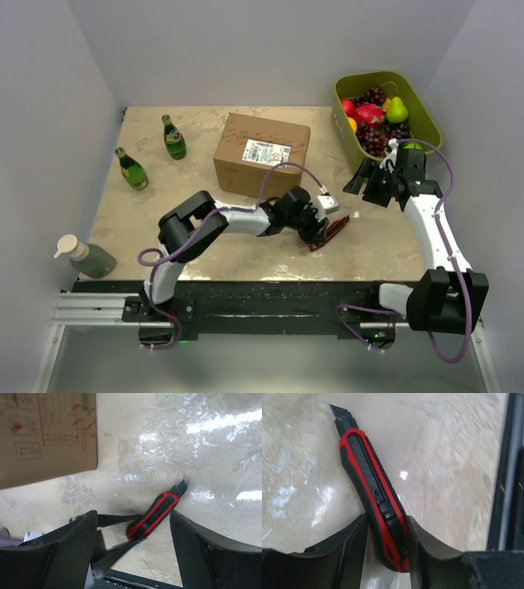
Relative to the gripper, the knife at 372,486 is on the left.
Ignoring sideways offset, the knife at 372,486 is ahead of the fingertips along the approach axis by 14 millimetres.
